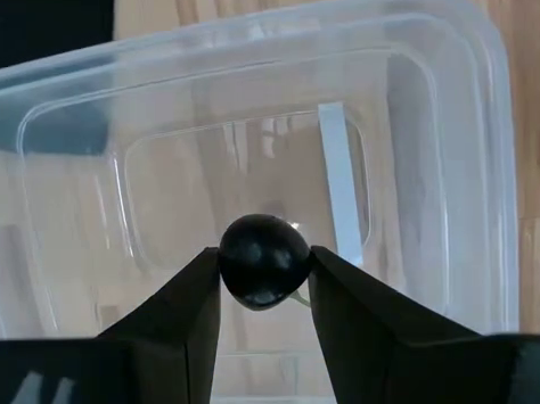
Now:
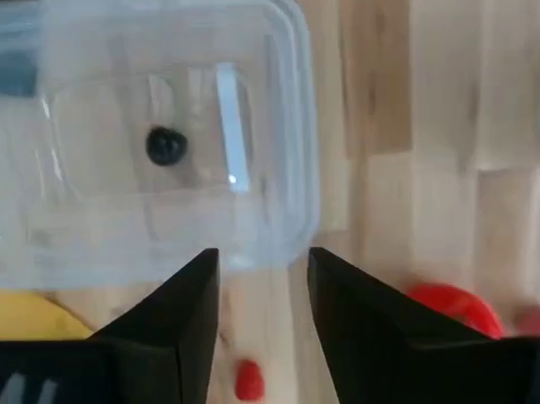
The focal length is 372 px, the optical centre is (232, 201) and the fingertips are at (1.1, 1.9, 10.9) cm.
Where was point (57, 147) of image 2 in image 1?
[128, 212]
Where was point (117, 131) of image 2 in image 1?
[196, 190]
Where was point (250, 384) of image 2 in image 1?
out of view
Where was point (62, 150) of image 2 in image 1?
[132, 214]
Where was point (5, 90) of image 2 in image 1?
[70, 149]
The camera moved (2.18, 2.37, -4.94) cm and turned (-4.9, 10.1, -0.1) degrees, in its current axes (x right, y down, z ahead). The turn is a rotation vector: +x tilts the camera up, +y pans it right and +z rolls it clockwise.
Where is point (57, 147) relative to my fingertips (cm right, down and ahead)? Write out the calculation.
Match in image 1: (128, 212)
Lens distortion: small
With the camera's turn undone = (128, 212) rotated by (4.9, -10.1, 0.1) degrees = (53, 179)
Parallax in y = 179 - 147 = 32 px
Pixels from centre = 179 - 201 = -22 px
Depth = (focal length · move down - pixels from centre · move ahead) / parallax = (372 · 2.37 - (-22) · (-4.94)) / 32 = (881.64 - 108.68) / 32 = 772.96 / 32 = 24.2 cm
Right of the camera = (x - centre x) · depth / focal length = (57 - 232) · 24.2 / 372 = -11.4 cm
Down from the camera = (y - centre y) · depth / focal length = (147 - 201) · 24.2 / 372 = -3.5 cm
From the fingertips = (right, down, depth) - fingertips = (-11.4, -3.5, 24.2) - (1.1, 1.9, 10.9) = (-12.5, -5.4, 13.3) cm
If I closed now, would that point be between the fingertips? no
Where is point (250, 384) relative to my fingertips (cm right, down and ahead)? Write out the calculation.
Match in image 1: out of view, so can't triangulate
Depth ≈ 26.7 cm
Right of the camera ≈ 1.3 cm
Down from the camera ≈ 13.3 cm
From the fingertips = (right, down, depth) - fingertips = (1.3, 13.3, 26.7) - (1.1, 1.9, 10.9) = (0.2, 11.4, 15.8) cm
If I closed now, would that point be between the fingertips? no
